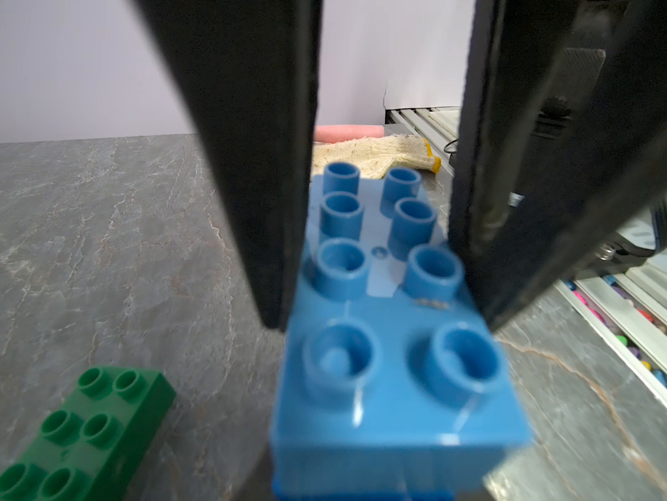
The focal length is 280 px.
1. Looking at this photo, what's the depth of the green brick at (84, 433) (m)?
0.110 metres
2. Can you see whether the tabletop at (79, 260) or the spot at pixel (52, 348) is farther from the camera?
The tabletop at (79, 260)
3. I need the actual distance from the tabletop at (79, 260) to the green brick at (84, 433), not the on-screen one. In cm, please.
16.0 centimetres
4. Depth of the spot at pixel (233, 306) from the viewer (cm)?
18.2 centimetres
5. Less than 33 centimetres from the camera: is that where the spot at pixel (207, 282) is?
Yes
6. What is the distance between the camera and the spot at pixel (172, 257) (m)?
0.220 metres
